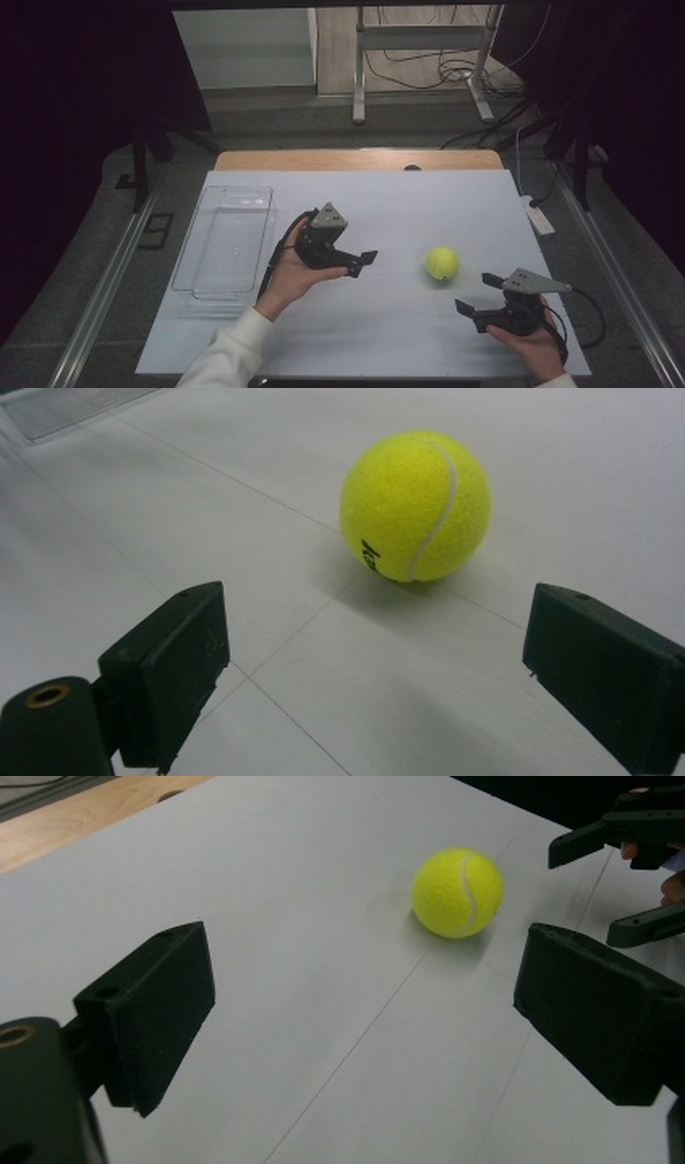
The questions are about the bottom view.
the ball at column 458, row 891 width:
6 centimetres
